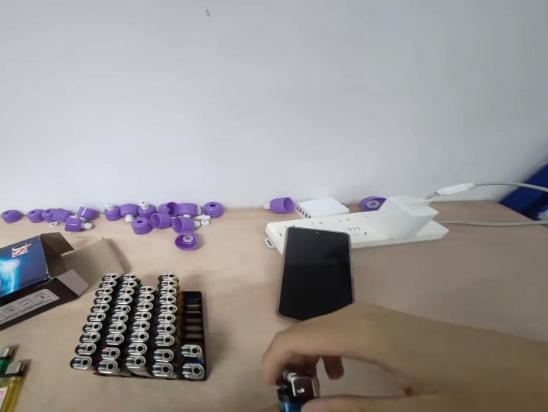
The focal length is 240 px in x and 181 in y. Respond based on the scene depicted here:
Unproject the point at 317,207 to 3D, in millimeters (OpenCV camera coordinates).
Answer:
(67, 5, 496)

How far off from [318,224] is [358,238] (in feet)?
0.183

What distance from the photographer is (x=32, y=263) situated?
22.3 cm

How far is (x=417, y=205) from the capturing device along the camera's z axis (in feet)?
1.346

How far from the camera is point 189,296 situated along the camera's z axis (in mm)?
311

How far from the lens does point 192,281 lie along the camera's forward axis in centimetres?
33.4

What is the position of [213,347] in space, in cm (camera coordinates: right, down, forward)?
(-6.2, 21.3, 26.6)

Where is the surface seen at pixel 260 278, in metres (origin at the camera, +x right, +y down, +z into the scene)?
(-0.018, 0.135, 0.362)

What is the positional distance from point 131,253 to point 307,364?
0.301 metres

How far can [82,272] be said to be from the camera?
0.988 feet

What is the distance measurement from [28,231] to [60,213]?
0.105 m

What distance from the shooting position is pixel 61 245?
1.034 ft

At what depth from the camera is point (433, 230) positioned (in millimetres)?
473

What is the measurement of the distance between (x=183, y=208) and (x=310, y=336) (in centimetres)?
35.1

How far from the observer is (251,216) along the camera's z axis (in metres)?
0.493

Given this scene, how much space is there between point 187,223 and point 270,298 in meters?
0.191

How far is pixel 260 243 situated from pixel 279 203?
0.360 feet

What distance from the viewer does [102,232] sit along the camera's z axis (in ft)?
1.282

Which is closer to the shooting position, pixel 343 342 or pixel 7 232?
pixel 343 342
